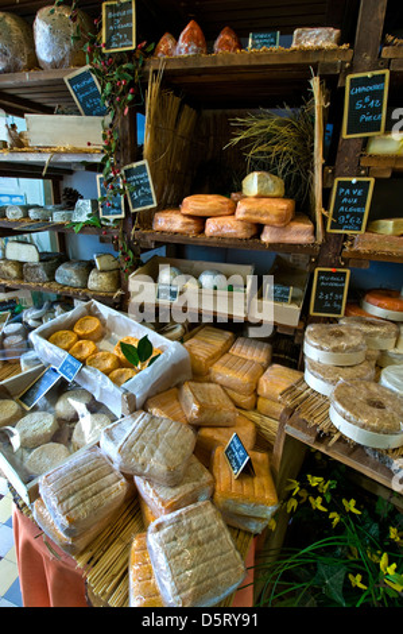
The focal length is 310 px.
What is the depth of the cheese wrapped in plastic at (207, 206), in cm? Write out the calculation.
Edge pixels: (180, 206), (235, 206)
Actual size ≈ 26.7 cm
Size in pixels = 235 - 180 = 55 px
Depth = focal length * actual size / size in pixels = 310 * 26.7 / 55 = 150.5 cm
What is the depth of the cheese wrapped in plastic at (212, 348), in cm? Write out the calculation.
Edge pixels: (231, 332), (193, 374)
Actual size ≈ 30.5 cm
Size in pixels = sqrt((231 - 193)^2 + (374 - 332)^2) = 57 px
Depth = focal length * actual size / size in pixels = 310 * 30.5 / 57 = 165.9 cm
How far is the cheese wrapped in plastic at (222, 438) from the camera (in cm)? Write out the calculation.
Edge pixels: (195, 453), (255, 426)
Actual size ≈ 28.2 cm
Size in pixels = sqrt((255 - 195)^2 + (453 - 426)^2) = 66 px
Depth = focal length * actual size / size in pixels = 310 * 28.2 / 66 = 132.5 cm
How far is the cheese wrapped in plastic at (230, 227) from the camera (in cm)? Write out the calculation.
Edge pixels: (204, 226), (257, 228)
Actual size ≈ 24.7 cm
Size in pixels = sqrt((257 - 204)^2 + (228 - 226)^2) = 53 px
Depth = focal length * actual size / size in pixels = 310 * 24.7 / 53 = 144.5 cm
